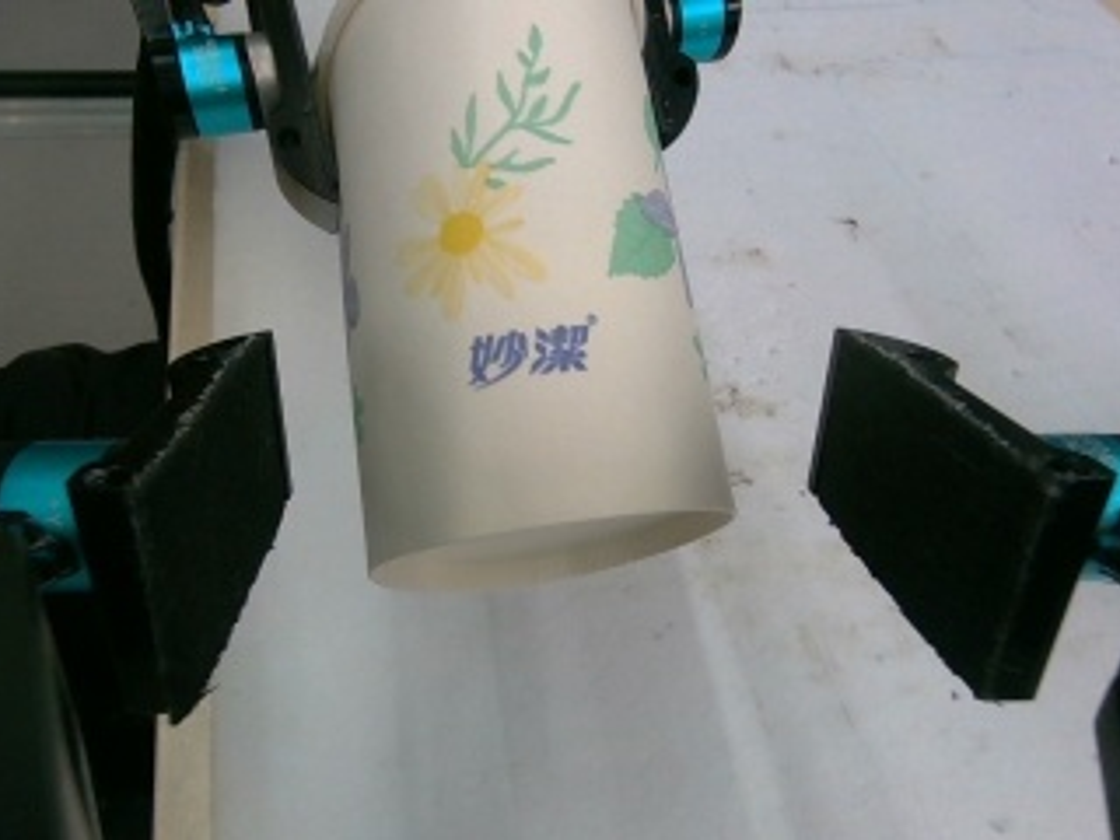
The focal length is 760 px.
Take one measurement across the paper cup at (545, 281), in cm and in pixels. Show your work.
Real size ≈ 4.2 cm
Edge pixels: (349, 301), (680, 268)
Size in pixels = sqrt((680 - 349)^2 + (301 - 268)^2) = 333 px
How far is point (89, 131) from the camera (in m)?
1.281
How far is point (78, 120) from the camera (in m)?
1.294
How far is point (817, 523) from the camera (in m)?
0.236
